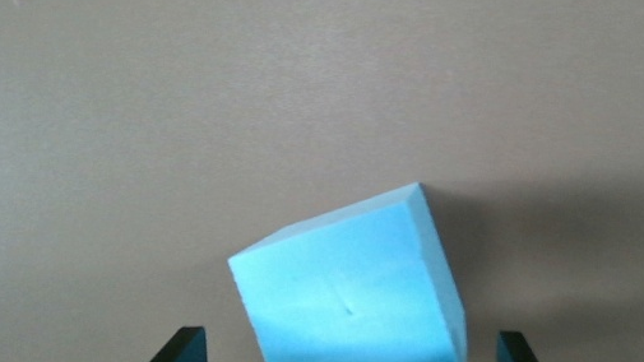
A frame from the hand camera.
Which side of the fingers is the blue block on, and how far over?
Answer:
Left: 0.1cm.
Relative to the claw's center line in the wrist camera, how far up or down is the blue block?
Answer:
Up: 1.9cm.
What is the depth value of the blue block?
Answer:
Roughly 15.2cm.
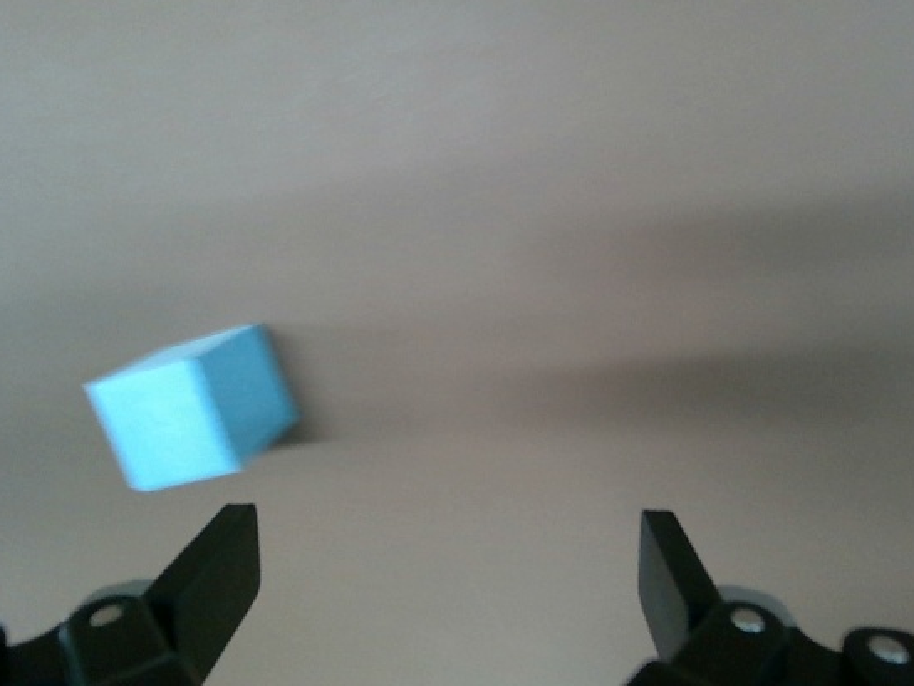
Which side of the fingers is the blue block on, and how far over?
Answer:
Left: 13.2cm.
What is the depth value of the blue block?
Answer:
Roughly 31.0cm.
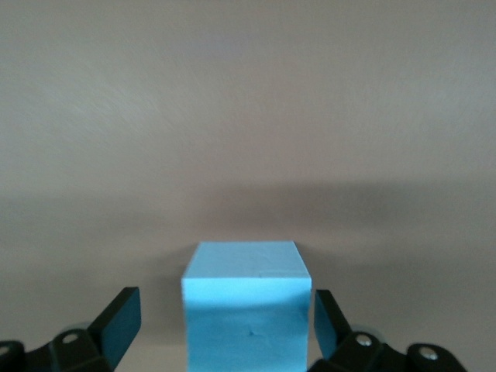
Which side of the fingers is the blue block on, and how far over?
Answer:
Right: 0.9cm.
What is the depth value of the blue block?
Answer:
Roughly 14.4cm.
